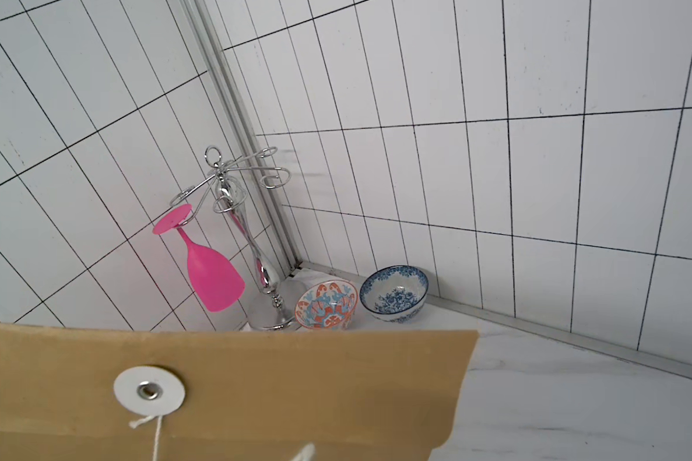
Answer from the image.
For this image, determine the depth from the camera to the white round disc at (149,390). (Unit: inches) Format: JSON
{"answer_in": 5.7}
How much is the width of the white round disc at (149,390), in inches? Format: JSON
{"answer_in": 1.0}
